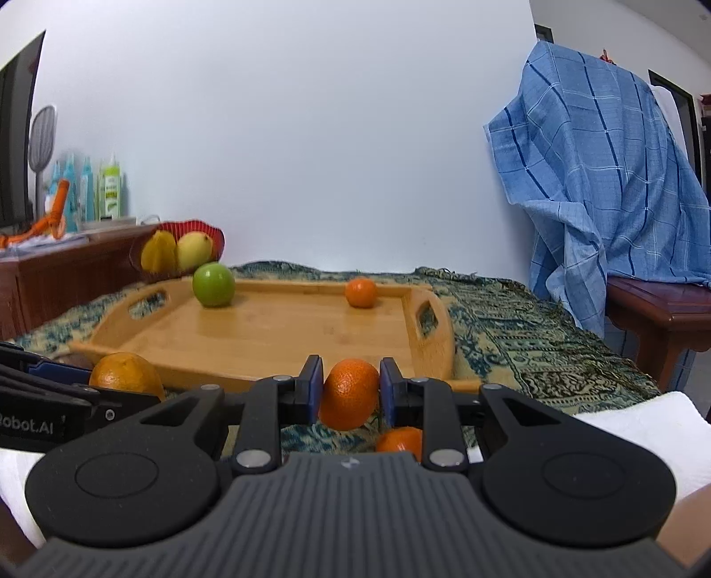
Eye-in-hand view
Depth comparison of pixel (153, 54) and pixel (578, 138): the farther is pixel (153, 54).
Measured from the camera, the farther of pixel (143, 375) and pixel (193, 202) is pixel (193, 202).
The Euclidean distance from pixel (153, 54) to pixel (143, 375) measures 1.122 m.
